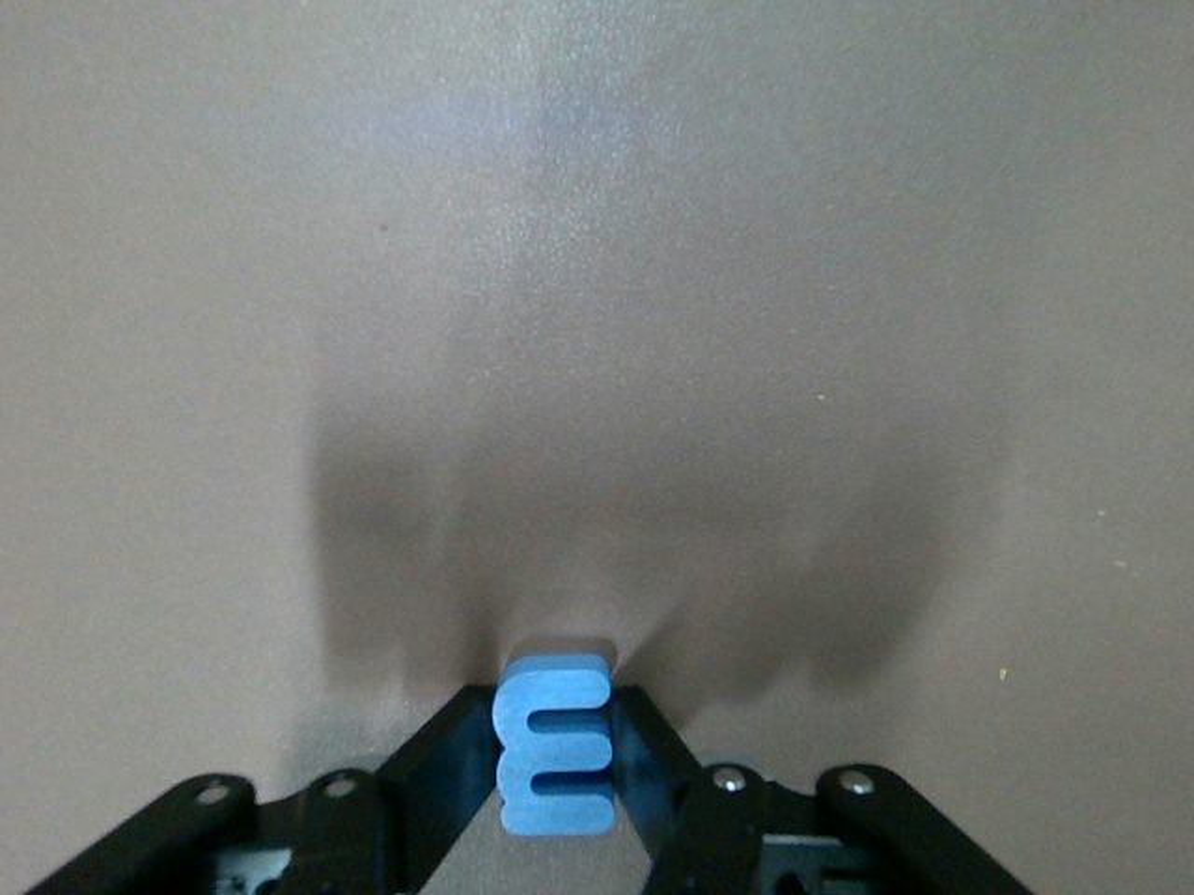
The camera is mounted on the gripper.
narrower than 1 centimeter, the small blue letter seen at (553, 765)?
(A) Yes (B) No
B
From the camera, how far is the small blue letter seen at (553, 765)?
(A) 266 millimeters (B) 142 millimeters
B
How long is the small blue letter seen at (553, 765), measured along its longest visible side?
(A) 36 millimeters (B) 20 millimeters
A
